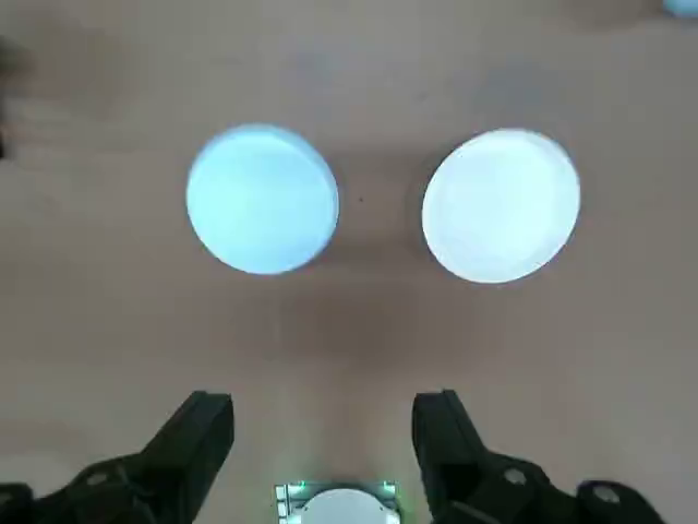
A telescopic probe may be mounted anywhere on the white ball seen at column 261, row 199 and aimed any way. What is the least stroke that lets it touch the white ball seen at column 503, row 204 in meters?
0.097
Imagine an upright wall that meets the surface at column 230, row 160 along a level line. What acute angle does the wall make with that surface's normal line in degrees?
2
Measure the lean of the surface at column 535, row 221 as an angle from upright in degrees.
85
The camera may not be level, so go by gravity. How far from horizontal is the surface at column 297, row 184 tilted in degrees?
24
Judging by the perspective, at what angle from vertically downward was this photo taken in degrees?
22
